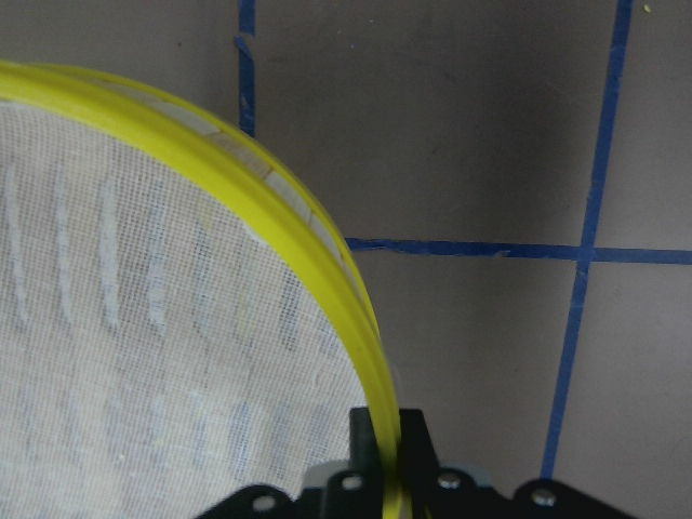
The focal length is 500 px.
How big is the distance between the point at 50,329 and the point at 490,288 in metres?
0.28

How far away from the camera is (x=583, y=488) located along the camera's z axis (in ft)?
1.32

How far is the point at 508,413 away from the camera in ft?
1.26

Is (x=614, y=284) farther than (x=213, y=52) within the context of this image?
Yes

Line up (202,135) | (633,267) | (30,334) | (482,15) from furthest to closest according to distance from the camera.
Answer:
(633,267)
(482,15)
(30,334)
(202,135)

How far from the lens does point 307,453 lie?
0.17m

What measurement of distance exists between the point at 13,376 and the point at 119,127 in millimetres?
109

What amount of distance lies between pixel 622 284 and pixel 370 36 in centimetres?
24.7

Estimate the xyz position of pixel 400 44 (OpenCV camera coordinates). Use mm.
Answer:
(30, -134, 317)

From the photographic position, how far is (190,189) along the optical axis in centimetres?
14.3

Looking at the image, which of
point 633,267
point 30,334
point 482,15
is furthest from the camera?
point 633,267

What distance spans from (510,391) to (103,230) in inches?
12.70

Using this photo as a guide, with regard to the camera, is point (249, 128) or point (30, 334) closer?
point (30, 334)

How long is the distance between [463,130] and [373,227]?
0.09 m

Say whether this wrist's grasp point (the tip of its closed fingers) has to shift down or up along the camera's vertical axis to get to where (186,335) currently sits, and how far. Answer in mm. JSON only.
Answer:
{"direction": "up", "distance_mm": 35}

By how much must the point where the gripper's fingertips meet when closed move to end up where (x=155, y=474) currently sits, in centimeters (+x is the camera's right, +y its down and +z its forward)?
(-8.0, 1.7, 1.6)

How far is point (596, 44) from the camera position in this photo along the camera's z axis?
0.32 metres

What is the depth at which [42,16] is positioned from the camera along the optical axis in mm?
311

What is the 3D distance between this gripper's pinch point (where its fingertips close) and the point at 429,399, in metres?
0.23

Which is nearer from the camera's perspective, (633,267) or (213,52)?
(213,52)

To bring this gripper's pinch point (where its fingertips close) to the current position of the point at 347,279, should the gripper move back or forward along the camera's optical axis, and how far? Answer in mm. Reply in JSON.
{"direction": "back", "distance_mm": 33}

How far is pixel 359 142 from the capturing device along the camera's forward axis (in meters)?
0.33

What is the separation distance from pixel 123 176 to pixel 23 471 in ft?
0.38

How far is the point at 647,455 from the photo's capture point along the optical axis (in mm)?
396

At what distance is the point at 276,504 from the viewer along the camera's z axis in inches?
4.10

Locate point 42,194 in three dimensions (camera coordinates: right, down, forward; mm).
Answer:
(-89, -18, 144)

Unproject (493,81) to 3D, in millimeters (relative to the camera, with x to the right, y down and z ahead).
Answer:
(91, -113, 323)
